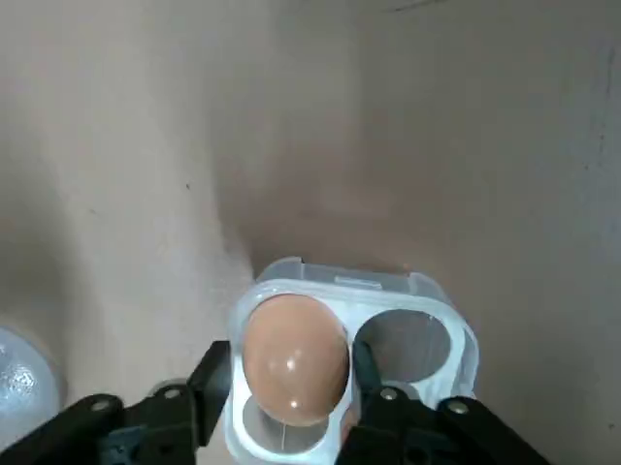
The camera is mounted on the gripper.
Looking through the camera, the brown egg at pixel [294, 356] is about 134 millimetres away.
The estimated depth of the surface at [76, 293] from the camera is 202 millimetres.
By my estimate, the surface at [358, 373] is 122 millimetres from the camera.
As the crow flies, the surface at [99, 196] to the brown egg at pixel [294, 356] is 127 millimetres.
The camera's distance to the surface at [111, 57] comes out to 165 millimetres.
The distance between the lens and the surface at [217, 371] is 128 millimetres.
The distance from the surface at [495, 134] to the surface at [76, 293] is 223 millimetres.
